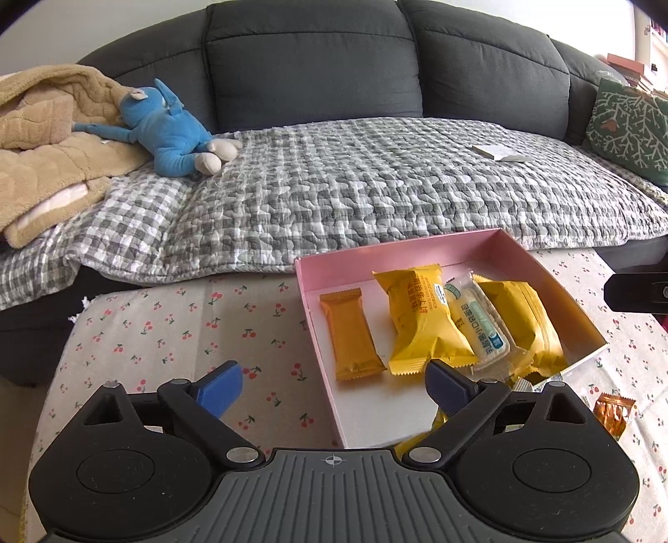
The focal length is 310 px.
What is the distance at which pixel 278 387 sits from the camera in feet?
0.82

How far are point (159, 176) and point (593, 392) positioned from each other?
73.2cm

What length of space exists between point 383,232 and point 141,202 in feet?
1.21

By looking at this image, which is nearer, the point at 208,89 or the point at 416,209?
the point at 416,209

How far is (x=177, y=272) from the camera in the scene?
33.9 centimetres

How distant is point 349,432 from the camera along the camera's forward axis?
8.47 inches

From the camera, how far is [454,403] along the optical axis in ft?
0.36

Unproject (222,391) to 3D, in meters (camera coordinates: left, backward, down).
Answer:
(0.047, -0.119, 0.042)

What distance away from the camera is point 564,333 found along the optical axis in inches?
10.03

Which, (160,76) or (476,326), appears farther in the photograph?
(160,76)

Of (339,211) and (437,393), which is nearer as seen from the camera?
(437,393)

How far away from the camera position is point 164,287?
34.1 centimetres

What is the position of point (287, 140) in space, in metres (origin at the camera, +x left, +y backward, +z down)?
(0.097, -0.589, -0.307)

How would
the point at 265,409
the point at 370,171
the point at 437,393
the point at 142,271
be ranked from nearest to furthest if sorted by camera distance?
the point at 437,393 < the point at 265,409 < the point at 142,271 < the point at 370,171

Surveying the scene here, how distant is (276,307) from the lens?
32.0cm

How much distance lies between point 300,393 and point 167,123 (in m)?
0.58

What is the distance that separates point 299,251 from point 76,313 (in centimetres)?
32.9

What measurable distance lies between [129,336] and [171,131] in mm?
434

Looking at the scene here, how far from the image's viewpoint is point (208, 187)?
1.508 ft

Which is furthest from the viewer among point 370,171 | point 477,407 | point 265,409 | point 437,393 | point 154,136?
point 154,136

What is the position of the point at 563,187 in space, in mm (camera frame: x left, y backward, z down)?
(-384, -399, -170)

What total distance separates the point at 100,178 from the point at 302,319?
514mm

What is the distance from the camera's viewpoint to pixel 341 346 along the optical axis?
10.40 inches
